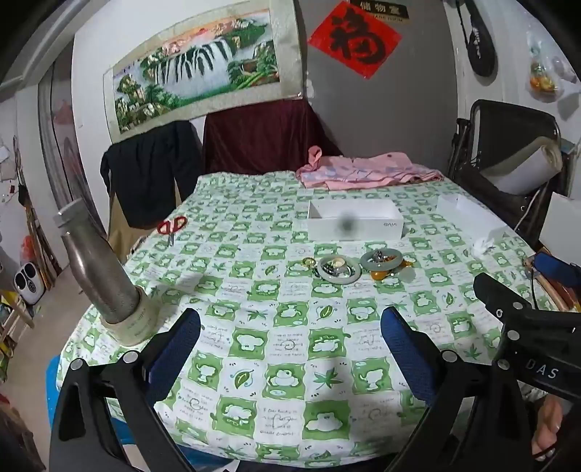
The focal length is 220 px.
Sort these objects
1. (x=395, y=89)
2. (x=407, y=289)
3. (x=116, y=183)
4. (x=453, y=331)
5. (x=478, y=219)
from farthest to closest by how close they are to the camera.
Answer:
(x=116, y=183) > (x=395, y=89) > (x=478, y=219) > (x=407, y=289) > (x=453, y=331)

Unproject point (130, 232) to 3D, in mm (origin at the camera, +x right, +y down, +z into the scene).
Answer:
(-833, -76, 938)

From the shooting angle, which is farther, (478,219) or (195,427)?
(478,219)

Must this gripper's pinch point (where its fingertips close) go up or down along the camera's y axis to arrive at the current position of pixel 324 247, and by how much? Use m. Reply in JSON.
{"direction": "up", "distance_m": 0.035}

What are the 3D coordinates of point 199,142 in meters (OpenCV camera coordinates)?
(-0.454, -0.518, 0.947)

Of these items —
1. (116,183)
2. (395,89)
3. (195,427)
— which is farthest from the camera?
(116,183)

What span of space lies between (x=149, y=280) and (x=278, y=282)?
24.4 centimetres

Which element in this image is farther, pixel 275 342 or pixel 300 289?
pixel 300 289

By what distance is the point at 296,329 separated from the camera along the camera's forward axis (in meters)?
0.265

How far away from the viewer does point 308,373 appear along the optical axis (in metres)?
0.214

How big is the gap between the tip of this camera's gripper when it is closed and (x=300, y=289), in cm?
19.7

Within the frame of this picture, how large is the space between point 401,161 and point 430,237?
0.609 metres

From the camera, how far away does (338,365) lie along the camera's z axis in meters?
0.218

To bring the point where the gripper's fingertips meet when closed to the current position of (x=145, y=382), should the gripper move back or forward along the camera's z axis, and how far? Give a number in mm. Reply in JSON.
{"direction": "back", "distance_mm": 74}

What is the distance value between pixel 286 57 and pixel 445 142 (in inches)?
34.10

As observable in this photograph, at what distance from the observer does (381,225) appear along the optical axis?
1.294 ft

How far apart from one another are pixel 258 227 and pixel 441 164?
3.362ft

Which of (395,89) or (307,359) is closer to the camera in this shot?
(307,359)

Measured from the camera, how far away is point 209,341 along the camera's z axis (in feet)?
0.830

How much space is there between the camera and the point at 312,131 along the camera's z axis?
769mm

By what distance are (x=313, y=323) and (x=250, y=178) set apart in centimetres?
66.3

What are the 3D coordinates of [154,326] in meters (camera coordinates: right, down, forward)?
(-0.205, 0.119, 0.274)

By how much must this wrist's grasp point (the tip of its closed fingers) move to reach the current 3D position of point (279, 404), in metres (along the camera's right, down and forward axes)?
(-0.013, 0.125, 0.055)

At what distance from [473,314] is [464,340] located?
0.050 meters

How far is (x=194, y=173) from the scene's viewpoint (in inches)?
36.40

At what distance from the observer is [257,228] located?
489 mm

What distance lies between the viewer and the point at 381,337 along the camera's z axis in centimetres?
23.8
